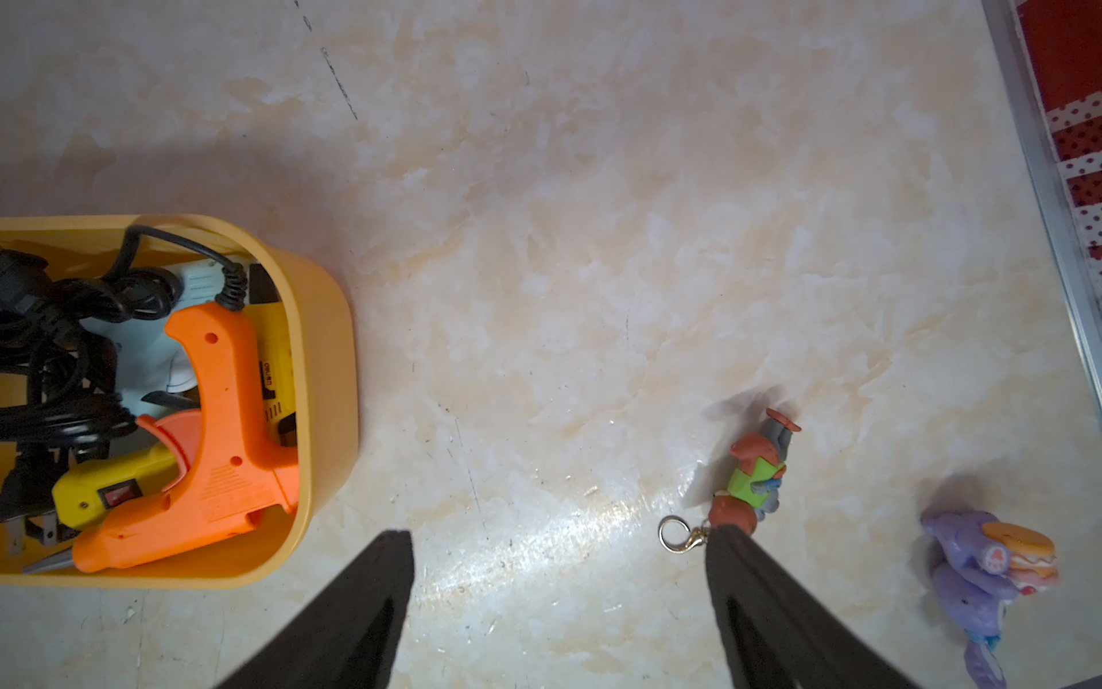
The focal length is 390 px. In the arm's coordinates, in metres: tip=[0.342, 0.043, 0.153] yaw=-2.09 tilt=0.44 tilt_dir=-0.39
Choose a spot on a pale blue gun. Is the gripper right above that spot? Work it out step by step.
Pale blue gun: pixel (150, 352)
Where the gripper would land: (569, 420)
Offset right in the picture ≈ -0.238 m
Offset up in the picture ≈ 0.038 m
Picture right, in the arm's axes = (cos(yaw), sin(yaw)) = (cos(-2.09), sin(-2.09)) = (-0.496, -0.868)
Picture up, in the arm's axes = (-sin(yaw), cos(yaw)) = (0.868, -0.496)
Move = offset right × picture right + offset up × picture up = -0.238 × (-0.496, -0.868) + 0.038 × (0.868, -0.496) = (0.151, 0.188) m
New position = tip + move = (0.342, 0.043) + (0.151, 0.188) = (0.493, 0.231) m
Distance to move = √(0.151² + 0.188²) = 0.241 m
Lined up (within 0.02 m)? 0.241 ≥ 0.02, so no
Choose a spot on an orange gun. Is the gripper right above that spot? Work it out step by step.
Orange gun: pixel (221, 429)
Where the gripper would land: (569, 420)
Offset right in the picture ≈ -0.166 m
Offset up in the picture ≈ 0.006 m (as if seen from straight overhead; perspective puts the point's pixel below the landing spot)
Picture right, in the arm's axes = (cos(yaw), sin(yaw)) = (cos(-2.09), sin(-2.09)) = (-0.496, -0.868)
Picture up, in the arm's axes = (-sin(yaw), cos(yaw)) = (0.868, -0.496)
Move = offset right × picture right + offset up × picture up = -0.166 × (-0.496, -0.868) + 0.006 × (0.868, -0.496) = (0.088, 0.141) m
New position = tip + move = (0.342, 0.043) + (0.088, 0.141) = (0.430, 0.184) m
Distance to move = √(0.088² + 0.141²) = 0.166 m
Lined up (within 0.02 m)? 0.166 ≥ 0.02, so no
